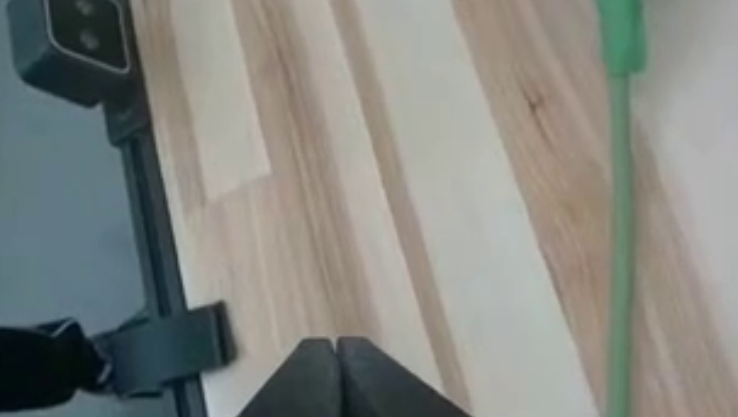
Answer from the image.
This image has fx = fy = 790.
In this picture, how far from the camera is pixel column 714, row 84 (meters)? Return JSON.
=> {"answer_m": 0.242}
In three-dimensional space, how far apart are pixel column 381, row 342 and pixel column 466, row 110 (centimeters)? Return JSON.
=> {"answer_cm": 8.4}
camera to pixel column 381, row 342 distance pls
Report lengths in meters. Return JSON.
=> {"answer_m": 0.275}
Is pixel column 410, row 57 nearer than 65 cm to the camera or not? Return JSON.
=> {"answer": true}
